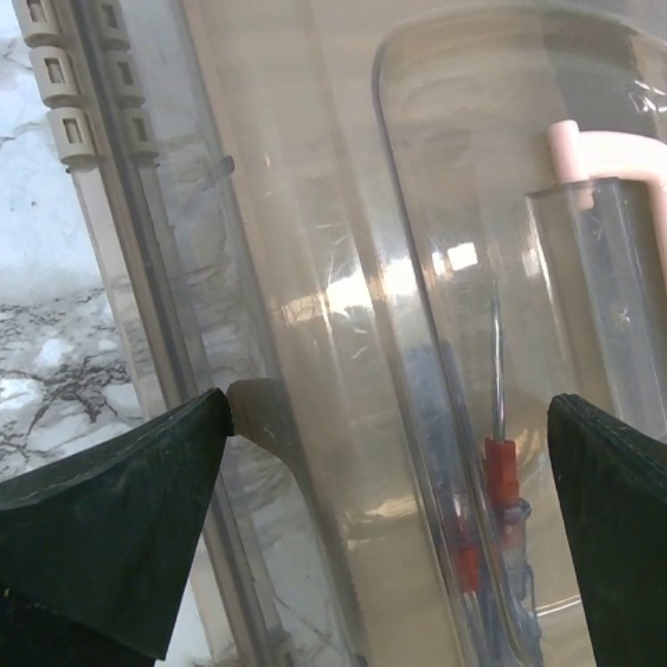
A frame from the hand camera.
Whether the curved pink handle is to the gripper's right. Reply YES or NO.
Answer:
YES
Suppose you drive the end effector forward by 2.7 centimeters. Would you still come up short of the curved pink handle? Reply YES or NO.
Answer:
YES
